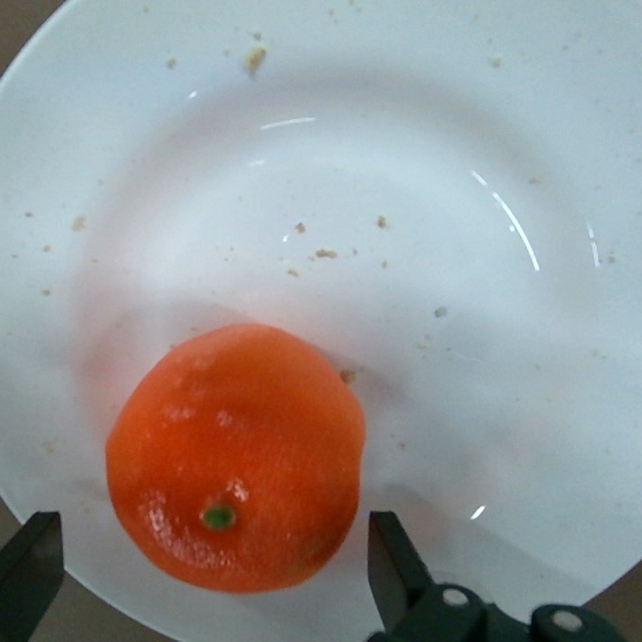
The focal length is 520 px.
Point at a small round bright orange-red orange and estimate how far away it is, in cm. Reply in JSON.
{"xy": [234, 455], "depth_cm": 12.6}
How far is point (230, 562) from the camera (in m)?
0.13
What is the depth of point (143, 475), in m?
0.13
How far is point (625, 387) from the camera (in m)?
0.15
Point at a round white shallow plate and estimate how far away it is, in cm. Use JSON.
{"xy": [218, 174], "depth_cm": 15.3}
